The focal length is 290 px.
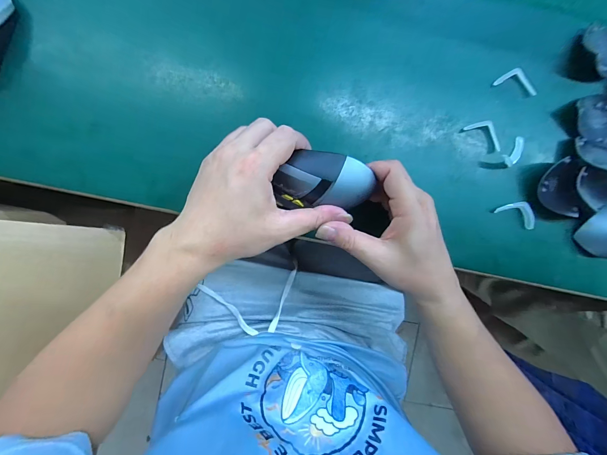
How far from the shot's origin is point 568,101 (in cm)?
34.0

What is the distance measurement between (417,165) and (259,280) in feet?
0.949

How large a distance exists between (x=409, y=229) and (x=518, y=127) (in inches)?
8.42

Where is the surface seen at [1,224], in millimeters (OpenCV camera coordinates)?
(-279, -3, 268)

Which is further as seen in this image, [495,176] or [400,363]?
[400,363]

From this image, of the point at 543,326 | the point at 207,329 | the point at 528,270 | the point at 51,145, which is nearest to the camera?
the point at 51,145

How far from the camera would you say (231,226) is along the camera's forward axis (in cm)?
22.6

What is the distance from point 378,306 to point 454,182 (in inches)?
8.95

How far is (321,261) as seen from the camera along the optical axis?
0.468 metres

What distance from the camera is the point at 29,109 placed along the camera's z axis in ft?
0.999

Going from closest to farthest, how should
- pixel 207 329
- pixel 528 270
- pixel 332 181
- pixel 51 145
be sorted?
pixel 332 181
pixel 51 145
pixel 528 270
pixel 207 329

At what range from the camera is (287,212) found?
0.250 m

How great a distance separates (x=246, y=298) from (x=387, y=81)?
0.351m

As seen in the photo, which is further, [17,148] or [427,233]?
[17,148]

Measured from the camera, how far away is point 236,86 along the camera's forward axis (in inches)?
12.31

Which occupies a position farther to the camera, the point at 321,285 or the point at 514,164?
the point at 321,285

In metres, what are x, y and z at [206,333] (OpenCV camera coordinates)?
(-0.139, 0.152, 0.415)

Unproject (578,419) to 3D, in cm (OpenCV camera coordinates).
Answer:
(71.4, 49.8, 75.0)

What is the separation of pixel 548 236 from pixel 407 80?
0.239 meters

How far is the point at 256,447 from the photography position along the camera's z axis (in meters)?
0.244

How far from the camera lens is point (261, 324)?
1.359ft

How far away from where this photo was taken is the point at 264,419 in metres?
0.290

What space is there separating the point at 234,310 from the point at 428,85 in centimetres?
38.3
